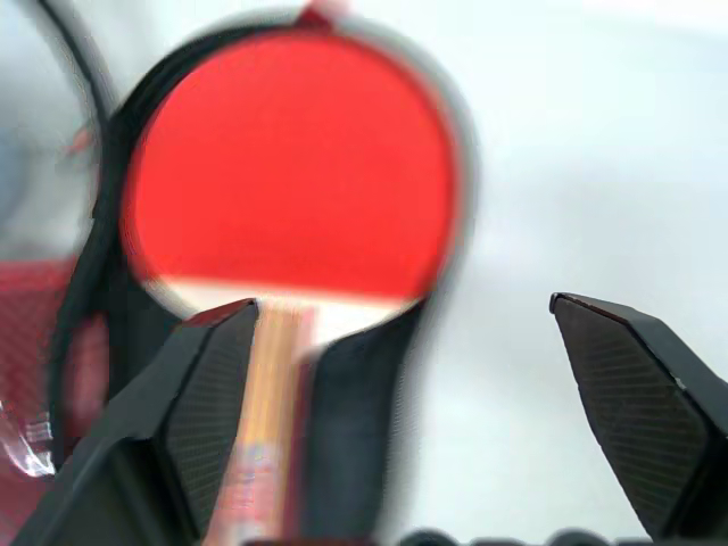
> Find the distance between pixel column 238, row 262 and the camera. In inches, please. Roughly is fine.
9
